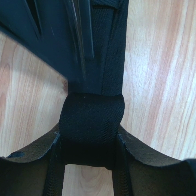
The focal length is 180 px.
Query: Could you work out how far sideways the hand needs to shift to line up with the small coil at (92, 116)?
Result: 0.2 centimeters right
